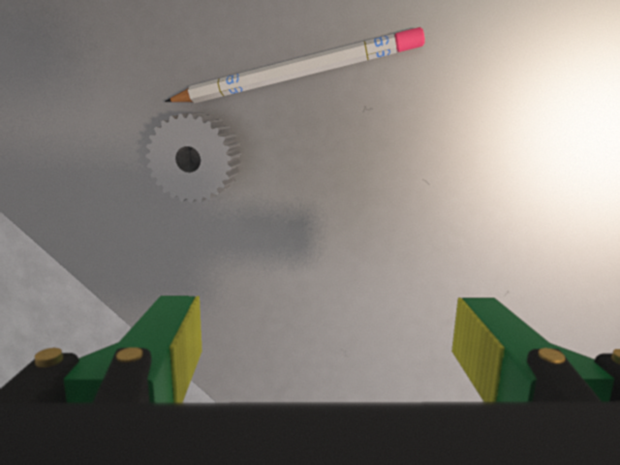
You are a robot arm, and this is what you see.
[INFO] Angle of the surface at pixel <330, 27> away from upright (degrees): 90
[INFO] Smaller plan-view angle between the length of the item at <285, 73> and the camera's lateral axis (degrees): 13
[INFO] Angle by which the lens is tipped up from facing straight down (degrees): 17
